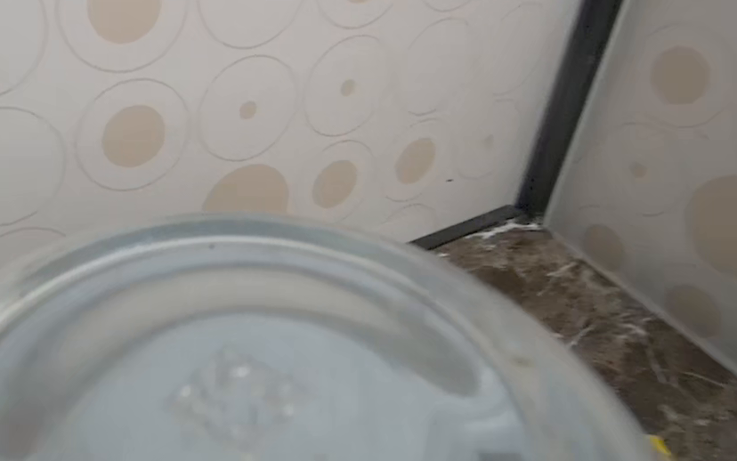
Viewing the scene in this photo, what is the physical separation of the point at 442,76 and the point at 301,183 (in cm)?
19.1

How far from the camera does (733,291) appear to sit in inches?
29.57

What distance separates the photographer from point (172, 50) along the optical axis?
0.460 metres

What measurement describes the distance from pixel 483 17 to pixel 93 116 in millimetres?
420

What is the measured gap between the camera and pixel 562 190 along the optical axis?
0.878 meters

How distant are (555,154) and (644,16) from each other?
18.4cm

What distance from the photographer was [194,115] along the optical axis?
509 mm

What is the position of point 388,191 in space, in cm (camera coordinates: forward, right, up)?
(72.9, 1.7, 4.5)

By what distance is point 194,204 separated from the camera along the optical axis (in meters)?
0.566

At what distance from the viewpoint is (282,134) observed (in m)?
0.584

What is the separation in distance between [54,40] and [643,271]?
2.355 feet

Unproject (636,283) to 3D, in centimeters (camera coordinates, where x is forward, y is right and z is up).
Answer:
(83.7, 31.2, -5.4)

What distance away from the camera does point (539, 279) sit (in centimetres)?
75.7

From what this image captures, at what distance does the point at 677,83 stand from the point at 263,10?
472mm

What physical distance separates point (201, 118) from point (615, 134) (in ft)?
1.700

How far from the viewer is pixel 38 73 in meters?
0.400

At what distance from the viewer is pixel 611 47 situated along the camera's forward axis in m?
0.765

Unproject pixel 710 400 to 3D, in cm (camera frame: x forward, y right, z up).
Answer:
(66.9, 30.6, -14.3)
